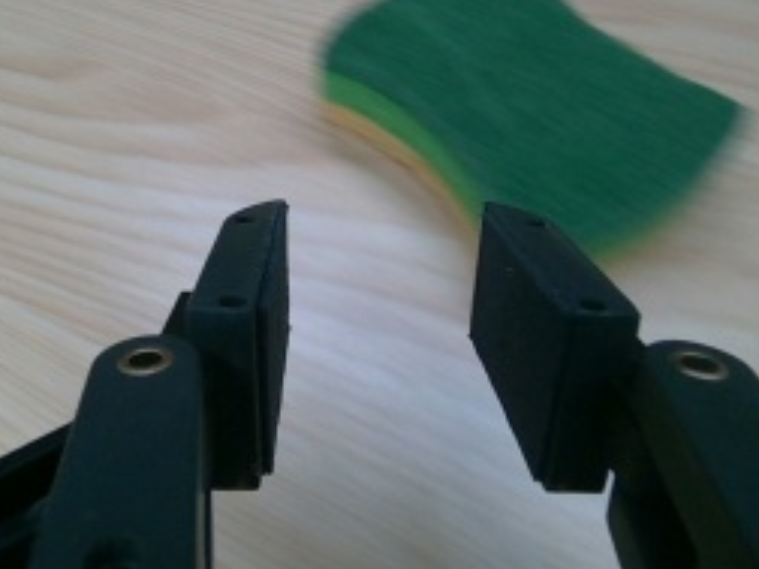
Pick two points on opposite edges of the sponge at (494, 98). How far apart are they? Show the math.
True size ≈ 9.9 cm
Edges: (361, 11), (671, 214)
Size in pixels = sqrt((671 - 361)^2 + (214 - 11)^2) = 371 px
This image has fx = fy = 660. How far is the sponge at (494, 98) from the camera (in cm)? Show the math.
Depth = focal length * true size / size in pixels = 660 * 9.9 / 371 = 17.6 cm
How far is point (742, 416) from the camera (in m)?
0.062
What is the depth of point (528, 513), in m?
0.136
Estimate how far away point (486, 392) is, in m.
0.151
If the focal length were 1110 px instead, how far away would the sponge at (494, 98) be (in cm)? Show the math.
Depth = focal length * true size / size in pixels = 1110 * 9.9 / 371 = 29.6 cm
